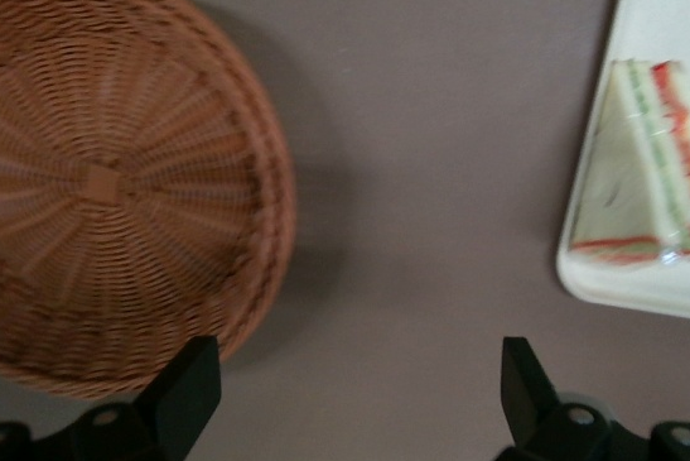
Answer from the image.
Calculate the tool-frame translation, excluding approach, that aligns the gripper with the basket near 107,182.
The gripper should go 7.8 inches left and 1.0 inches up.
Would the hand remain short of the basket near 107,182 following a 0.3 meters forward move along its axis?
no
